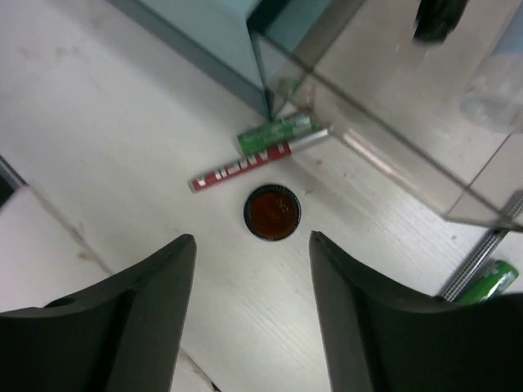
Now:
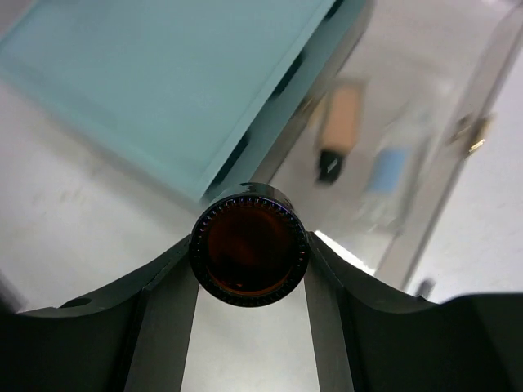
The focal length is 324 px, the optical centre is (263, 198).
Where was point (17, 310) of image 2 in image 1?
[13, 190]
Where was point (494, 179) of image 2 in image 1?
out of view
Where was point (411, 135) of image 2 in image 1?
out of view
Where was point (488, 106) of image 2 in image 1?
out of view
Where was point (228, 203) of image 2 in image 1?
moved
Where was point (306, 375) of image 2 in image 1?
hidden
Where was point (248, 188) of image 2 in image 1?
moved
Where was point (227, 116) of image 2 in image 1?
out of view
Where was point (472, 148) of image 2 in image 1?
out of view
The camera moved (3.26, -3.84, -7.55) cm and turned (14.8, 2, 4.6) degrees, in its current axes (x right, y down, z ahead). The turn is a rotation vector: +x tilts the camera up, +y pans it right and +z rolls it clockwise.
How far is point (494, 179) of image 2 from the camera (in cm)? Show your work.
Same point in image 1: out of view, so can't triangulate
Estimated depth ≈ 36.9 cm
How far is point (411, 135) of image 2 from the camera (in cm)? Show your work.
Same point in image 1: out of view, so can't triangulate
Estimated depth ≈ 39.2 cm
